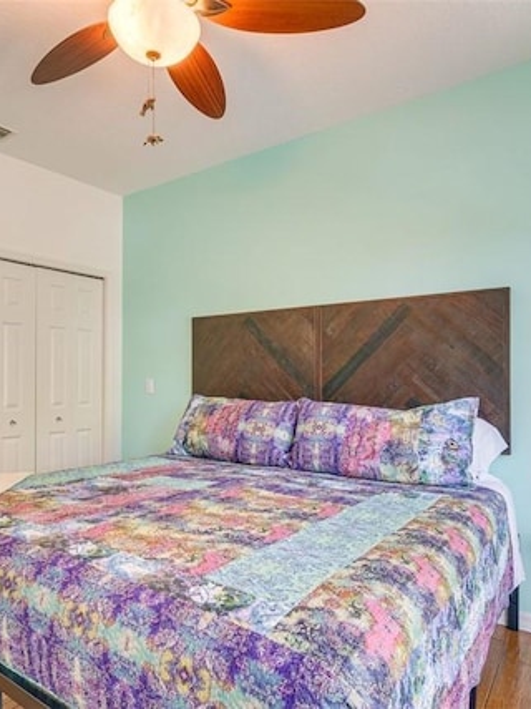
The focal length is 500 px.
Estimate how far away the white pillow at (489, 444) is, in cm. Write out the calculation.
Endpoints: (482, 418), (476, 480)
Physical span ≈ 28.8 cm
Apparent span = √((482 − 476)² + (480 − 418)²) = 62 px
Distance = focal length × physical span ÷ apparent span = 500 × 28.8 ÷ 62 = 232.3 cm
